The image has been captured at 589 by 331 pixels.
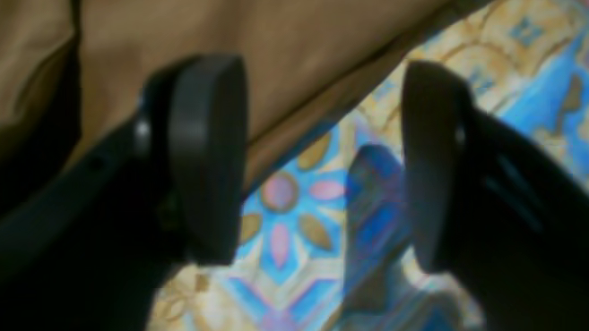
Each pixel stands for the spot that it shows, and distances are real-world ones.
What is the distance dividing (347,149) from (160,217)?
12.2cm

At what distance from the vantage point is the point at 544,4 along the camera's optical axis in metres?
0.187

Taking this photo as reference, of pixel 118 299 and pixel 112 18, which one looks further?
pixel 112 18

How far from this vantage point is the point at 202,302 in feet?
0.692

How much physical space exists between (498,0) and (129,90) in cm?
15.7

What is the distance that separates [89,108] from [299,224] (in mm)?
102

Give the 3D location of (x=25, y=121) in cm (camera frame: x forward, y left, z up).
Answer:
(19.3, 10.4, 1.8)

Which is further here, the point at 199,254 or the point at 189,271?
the point at 189,271

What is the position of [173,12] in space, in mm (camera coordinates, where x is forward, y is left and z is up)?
(209, 52, 66)

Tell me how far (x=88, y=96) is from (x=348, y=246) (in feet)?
0.418

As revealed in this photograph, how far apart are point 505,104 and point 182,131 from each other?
0.147 m

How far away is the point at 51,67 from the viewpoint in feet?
0.692

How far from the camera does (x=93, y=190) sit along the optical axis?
74mm

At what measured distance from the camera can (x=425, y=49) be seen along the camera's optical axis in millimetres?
194

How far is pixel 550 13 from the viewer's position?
0.186 m

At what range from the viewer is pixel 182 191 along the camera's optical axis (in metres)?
0.086

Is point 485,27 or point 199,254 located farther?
point 485,27

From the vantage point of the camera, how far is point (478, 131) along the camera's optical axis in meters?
0.082

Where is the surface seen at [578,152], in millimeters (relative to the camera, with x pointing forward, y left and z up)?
(183, -108, 5)

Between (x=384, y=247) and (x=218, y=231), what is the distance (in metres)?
0.115

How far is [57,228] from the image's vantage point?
0.219 ft
